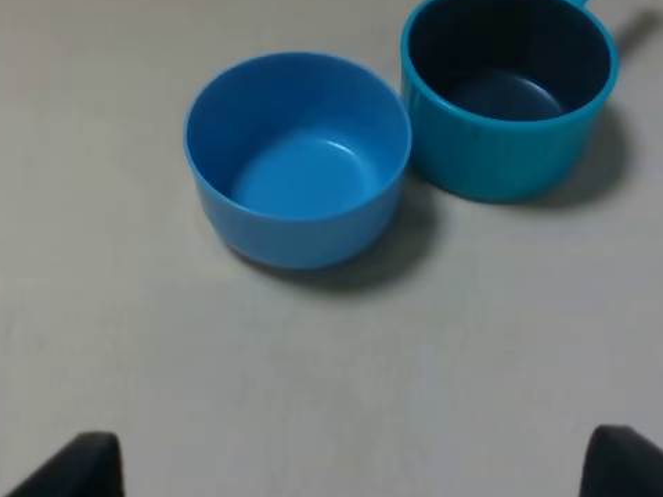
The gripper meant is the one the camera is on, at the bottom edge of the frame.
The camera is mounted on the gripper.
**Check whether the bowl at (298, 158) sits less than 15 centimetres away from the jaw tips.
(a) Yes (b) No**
(b) No

